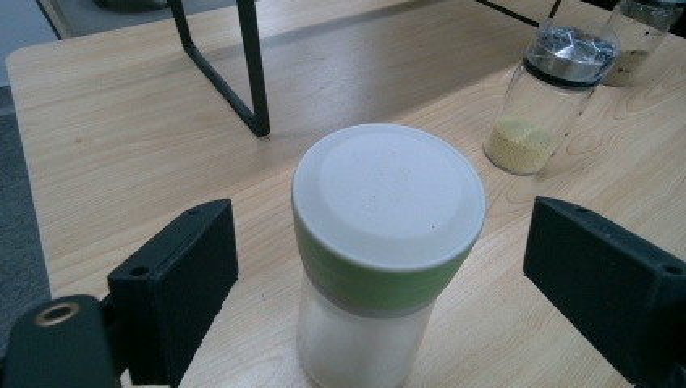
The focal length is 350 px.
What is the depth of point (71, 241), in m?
0.288
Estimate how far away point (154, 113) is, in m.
0.408
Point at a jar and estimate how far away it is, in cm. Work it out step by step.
Position in the image: (641, 20)
Edges: (610, 18), (654, 49)
Span in pixels = √((654 − 610)² + (49 − 18)²) = 54 px
True span ≈ 6.7 cm
Distance = focal length × true span / span in pixels = 350 × 6.7 / 54 = 43.4 cm
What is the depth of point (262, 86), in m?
0.352
